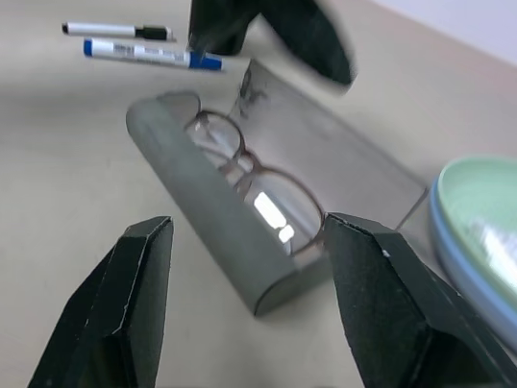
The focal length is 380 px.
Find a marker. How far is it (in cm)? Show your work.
Location: (95, 48)
Endpoints: (83, 47), (221, 63)
Span in pixels = √((221 − 83)² + (63 − 47)²) = 139 px
True span ≈ 12.3 cm
Distance from the camera = focal length × true span ÷ span in pixels = 380 × 12.3 ÷ 139 = 33.6 cm
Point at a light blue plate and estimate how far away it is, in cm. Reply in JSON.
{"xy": [499, 313], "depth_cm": 17.1}
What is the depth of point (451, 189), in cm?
22.8
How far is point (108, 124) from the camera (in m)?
0.255
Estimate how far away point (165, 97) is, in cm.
23.2
